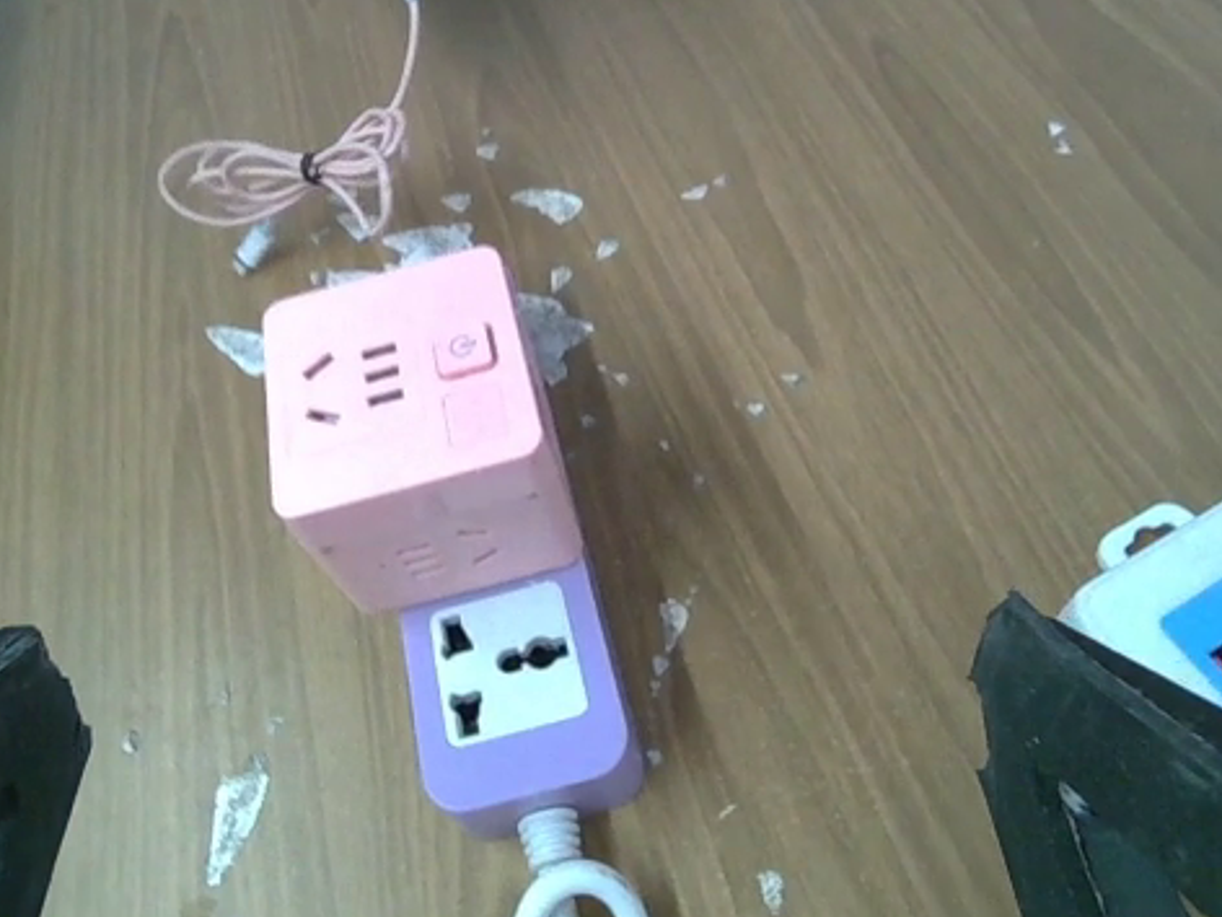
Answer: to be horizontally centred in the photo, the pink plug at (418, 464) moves right.
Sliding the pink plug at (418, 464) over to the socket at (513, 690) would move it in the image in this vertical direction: down.
